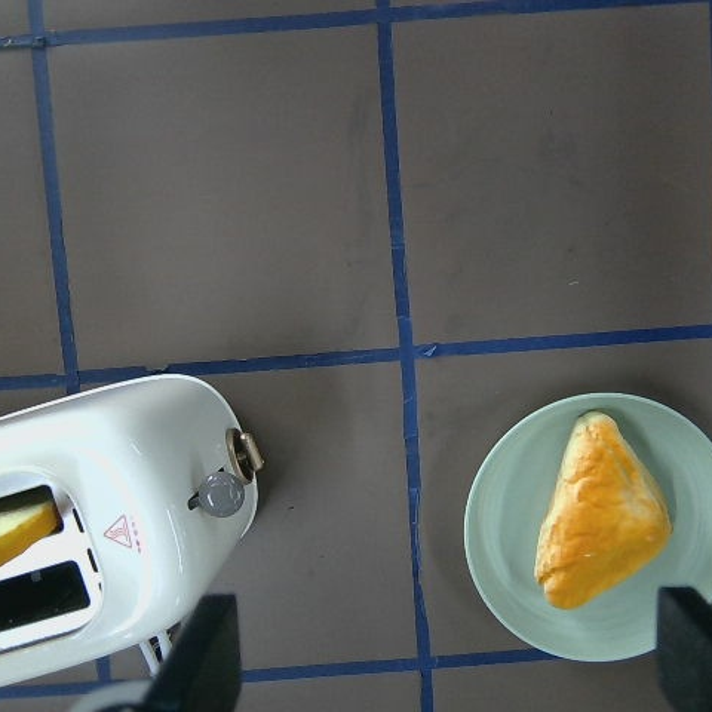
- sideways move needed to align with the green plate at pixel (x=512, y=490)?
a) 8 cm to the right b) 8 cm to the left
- a
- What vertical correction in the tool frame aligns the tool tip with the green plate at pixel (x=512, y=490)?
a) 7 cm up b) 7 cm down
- b
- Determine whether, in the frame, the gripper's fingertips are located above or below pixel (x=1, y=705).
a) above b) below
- a
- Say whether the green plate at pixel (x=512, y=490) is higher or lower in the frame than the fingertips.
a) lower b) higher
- b
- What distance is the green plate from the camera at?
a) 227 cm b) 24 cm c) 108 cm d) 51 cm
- d
